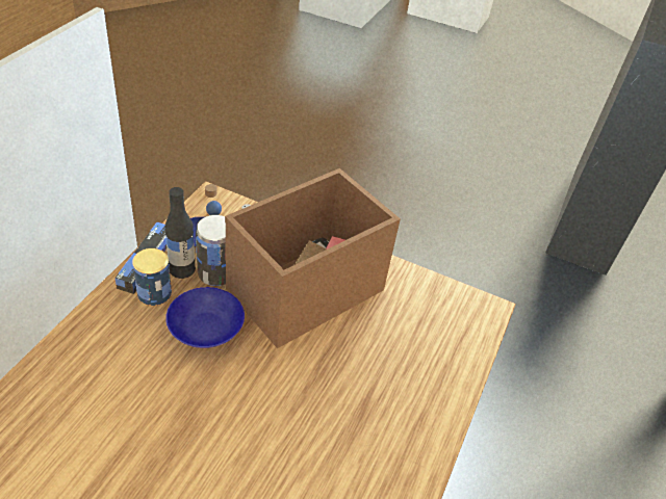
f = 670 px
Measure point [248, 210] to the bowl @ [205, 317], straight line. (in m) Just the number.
0.26
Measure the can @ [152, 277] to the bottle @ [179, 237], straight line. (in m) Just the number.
0.10
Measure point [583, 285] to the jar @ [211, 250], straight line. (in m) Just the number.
1.69
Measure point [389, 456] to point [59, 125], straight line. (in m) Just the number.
1.07
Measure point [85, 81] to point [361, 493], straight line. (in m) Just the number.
1.14
